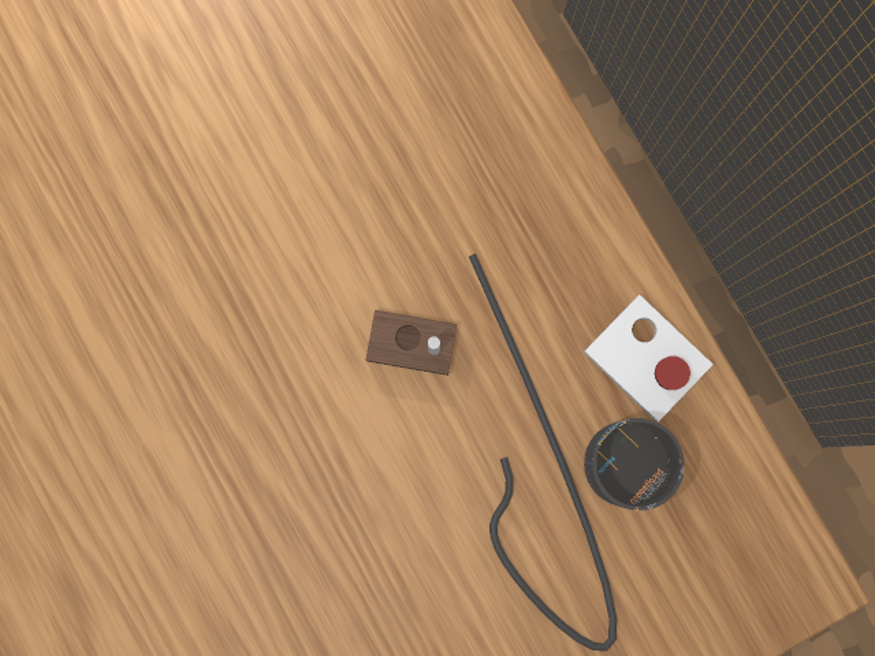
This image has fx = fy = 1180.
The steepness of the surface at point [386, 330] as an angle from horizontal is 0°.
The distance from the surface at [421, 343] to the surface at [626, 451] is 18.6 cm.
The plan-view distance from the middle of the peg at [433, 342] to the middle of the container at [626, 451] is 18.1 cm.
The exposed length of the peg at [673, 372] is 0.8 cm.
